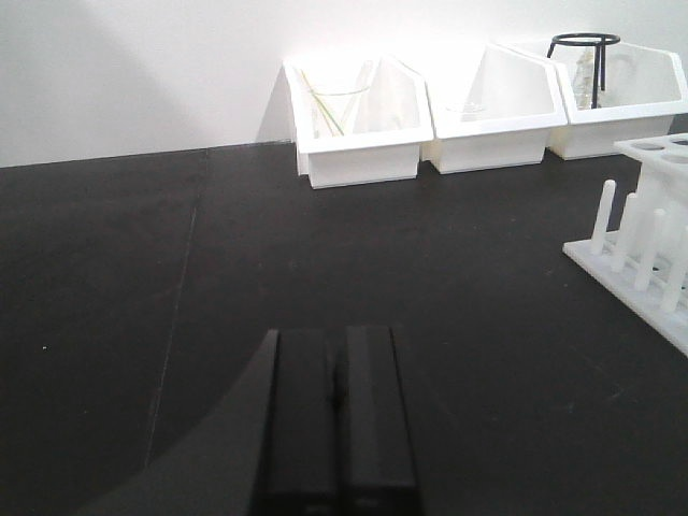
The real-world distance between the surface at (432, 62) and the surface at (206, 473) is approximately 79.3 cm.
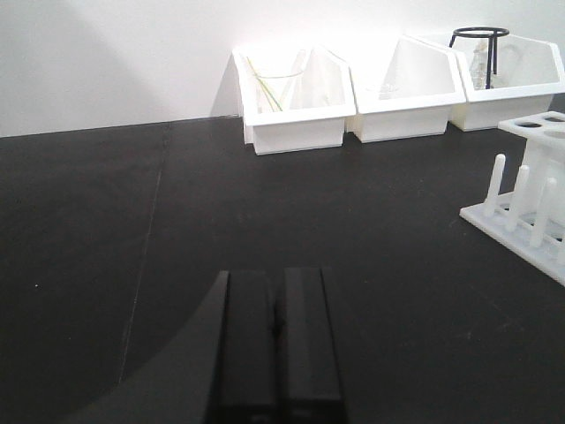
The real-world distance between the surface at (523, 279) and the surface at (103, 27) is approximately 69.7 cm.
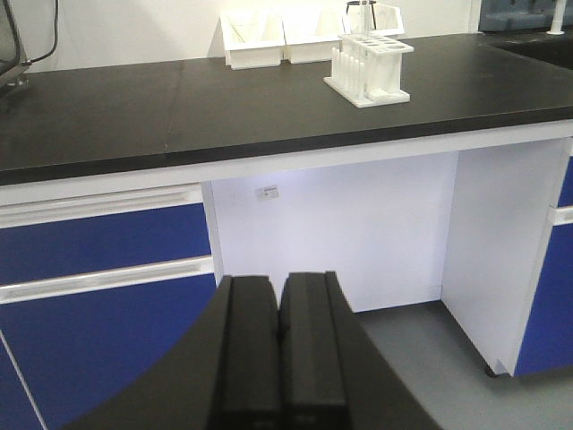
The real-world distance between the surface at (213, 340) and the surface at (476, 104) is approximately 80.6 cm.
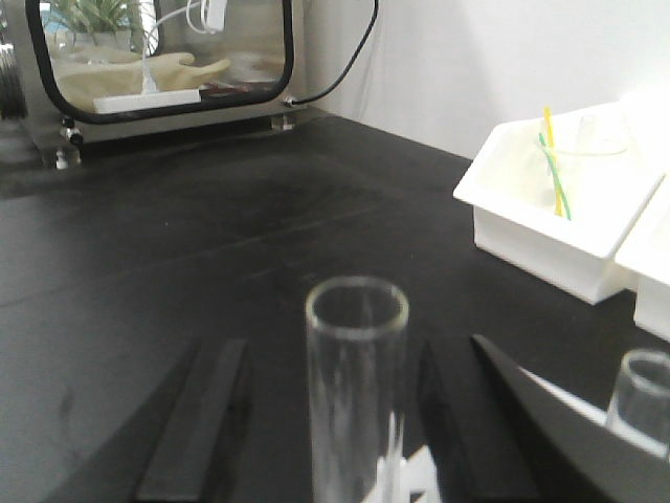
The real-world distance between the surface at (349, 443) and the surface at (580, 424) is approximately 7.3 cm.
